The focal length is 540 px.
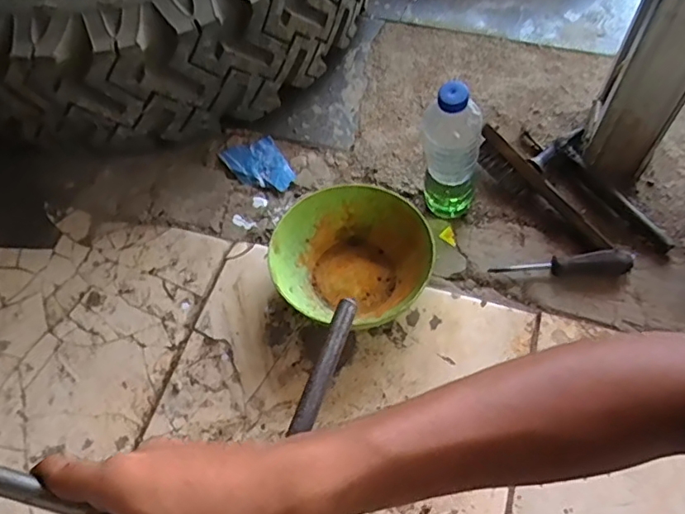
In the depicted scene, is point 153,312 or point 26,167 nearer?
point 153,312

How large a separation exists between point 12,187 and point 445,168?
0.636 meters

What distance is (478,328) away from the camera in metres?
0.655

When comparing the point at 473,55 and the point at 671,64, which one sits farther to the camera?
the point at 473,55

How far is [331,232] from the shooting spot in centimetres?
72.6

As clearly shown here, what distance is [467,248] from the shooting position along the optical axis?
2.366ft

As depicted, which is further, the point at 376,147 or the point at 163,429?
the point at 376,147

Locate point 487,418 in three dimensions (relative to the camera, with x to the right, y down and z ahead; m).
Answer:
(0.075, 0.083, 0.278)

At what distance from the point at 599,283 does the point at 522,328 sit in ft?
0.369

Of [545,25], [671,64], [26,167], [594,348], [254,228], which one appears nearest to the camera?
[594,348]

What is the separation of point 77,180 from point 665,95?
0.825 metres

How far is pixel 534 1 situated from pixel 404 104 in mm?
343

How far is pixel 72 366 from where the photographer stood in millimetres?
668

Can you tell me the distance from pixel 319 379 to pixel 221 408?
0.332 metres

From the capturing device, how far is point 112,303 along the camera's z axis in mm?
710

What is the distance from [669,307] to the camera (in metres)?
0.639

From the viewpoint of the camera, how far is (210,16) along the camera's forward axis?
26.10 inches

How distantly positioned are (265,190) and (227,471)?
1.838 feet

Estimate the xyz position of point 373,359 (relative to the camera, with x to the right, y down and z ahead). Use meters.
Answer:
(0.038, 0.123, 0.647)

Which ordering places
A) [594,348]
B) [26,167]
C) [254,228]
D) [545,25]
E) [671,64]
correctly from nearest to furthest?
1. [594,348]
2. [671,64]
3. [254,228]
4. [26,167]
5. [545,25]

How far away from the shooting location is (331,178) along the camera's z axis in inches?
31.18

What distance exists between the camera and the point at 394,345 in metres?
0.653

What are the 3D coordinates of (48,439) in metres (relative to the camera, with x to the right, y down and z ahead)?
(-0.337, 0.209, 0.627)
